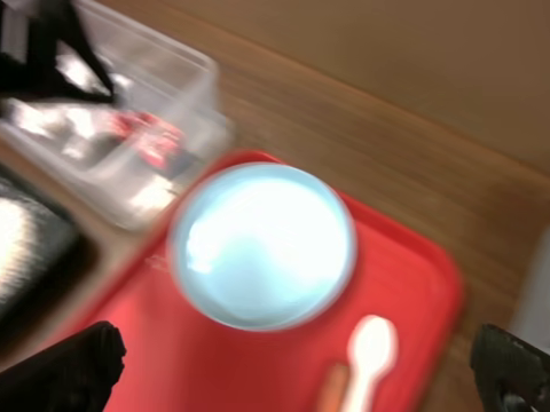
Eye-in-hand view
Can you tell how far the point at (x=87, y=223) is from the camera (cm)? It's 43.9 centimeters away.
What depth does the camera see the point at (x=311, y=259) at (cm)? Around 39.2 centimeters.
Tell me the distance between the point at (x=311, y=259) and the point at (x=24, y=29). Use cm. I get 29.6 centimeters.
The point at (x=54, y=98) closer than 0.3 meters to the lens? yes
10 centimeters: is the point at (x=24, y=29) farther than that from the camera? yes
